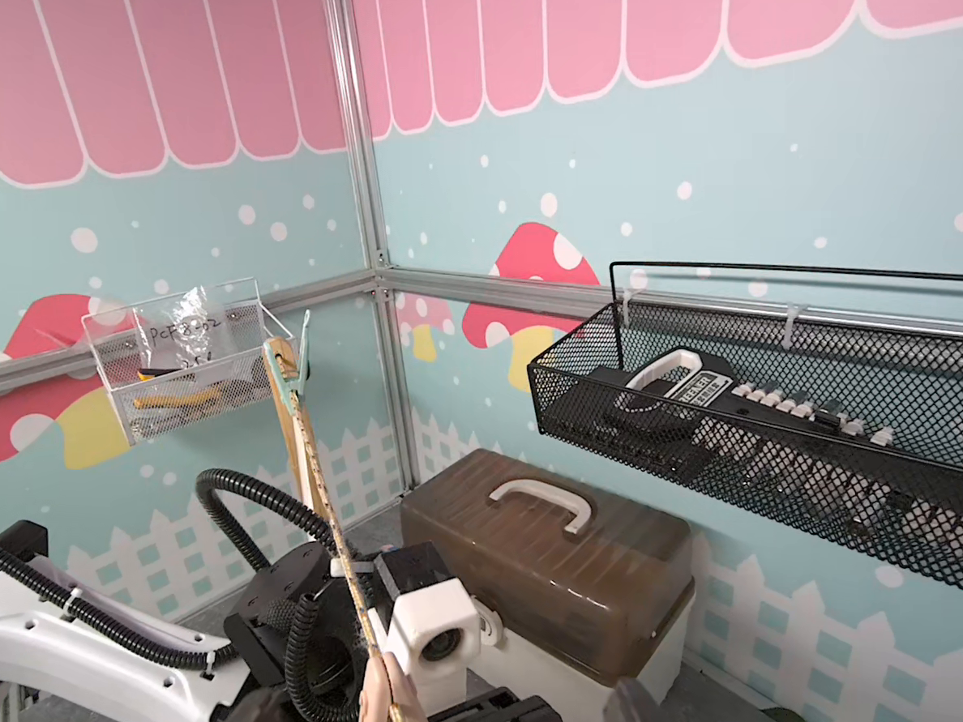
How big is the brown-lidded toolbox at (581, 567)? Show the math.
True size ≈ 32.5 cm
Edge pixels: (431, 479), (675, 622)
Size in pixels = √((675 − 431)² + (622 − 479)²) = 283 px
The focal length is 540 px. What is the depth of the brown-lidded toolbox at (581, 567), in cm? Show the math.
Distance = focal length × true size / size in pixels = 540 × 32.5 / 283 = 62.0 cm
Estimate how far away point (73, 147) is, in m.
0.71
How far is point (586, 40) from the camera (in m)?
0.59
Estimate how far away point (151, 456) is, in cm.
85.9
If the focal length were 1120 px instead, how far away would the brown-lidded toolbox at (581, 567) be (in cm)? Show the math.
Distance = focal length × true size / size in pixels = 1120 × 32.5 / 283 = 128.6 cm
